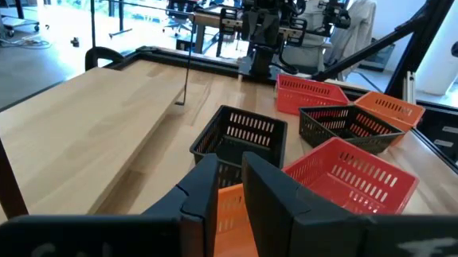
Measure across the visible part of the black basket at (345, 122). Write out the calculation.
Real size ~ 18.2 cm
Opposite edges: (300, 122), (402, 133)
Size in pixels = sqrt((402 - 300)**2 + (133 - 122)**2) = 103 px
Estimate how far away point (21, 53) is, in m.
3.564
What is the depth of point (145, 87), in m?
0.531
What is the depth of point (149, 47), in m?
0.847
